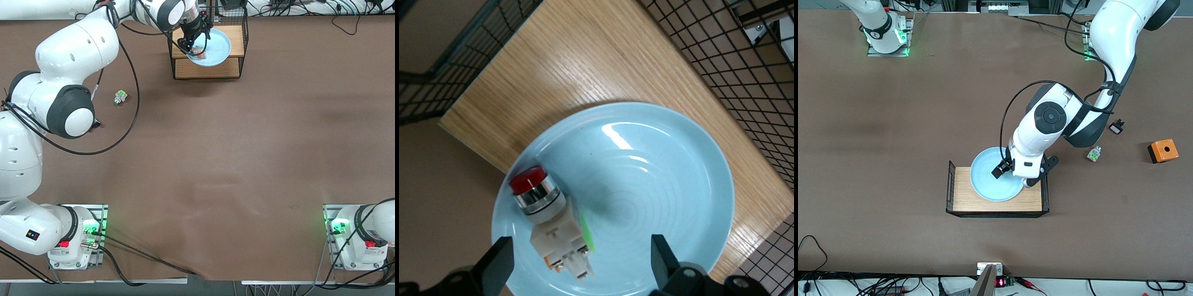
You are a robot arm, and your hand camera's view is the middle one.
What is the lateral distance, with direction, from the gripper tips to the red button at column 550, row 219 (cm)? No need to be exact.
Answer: 2 cm to the left
